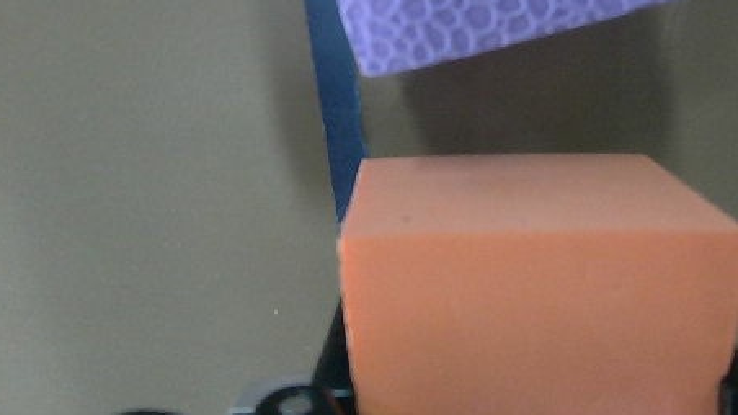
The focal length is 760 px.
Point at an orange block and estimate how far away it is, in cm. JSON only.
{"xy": [544, 303], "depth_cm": 11.5}
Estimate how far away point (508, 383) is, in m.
0.117
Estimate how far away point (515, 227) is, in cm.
11.4
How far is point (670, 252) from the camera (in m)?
0.113
